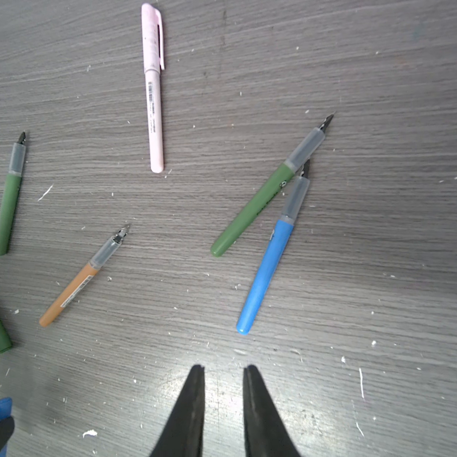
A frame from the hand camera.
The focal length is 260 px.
Q: How long is a straight line from the fingertips to the pink pen located at [154, 62]?
A) 13.6 inches
B) 20.2 inches
C) 9.1 inches
D) 6.1 inches
A: C)
Q: Estimate how far the green pen located at [306, 148] sits to the left or right of the gripper tips.
A) left 2.0 inches
B) right 2.0 inches
A: B)
Q: How far in front of the end effector tip, along its axis, is the orange-brown pen located at [98, 261]?
A) 10.0 inches
B) 5.0 inches
A: B)
Q: how far ahead of the gripper tips is the blue pen located at [301, 183] along its axis
A) 1.1 inches
B) 1.8 inches
C) 2.7 inches
D) 4.2 inches
A: D)
